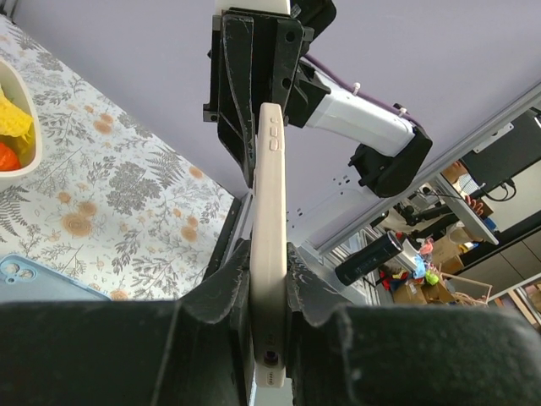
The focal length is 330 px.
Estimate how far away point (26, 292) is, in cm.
42.0
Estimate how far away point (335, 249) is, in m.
1.129
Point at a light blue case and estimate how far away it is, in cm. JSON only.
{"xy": [27, 281], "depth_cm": 42.7}
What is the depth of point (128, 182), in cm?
66.8
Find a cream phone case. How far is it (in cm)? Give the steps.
Location: (269, 240)
Opposite edges: (251, 245), (286, 245)
Apparent span = 286 - 251 = 35 px
Real span ≈ 1.2 cm
Distance = focal length · real span / apparent span = 330 · 1.2 / 35 = 11.3 cm
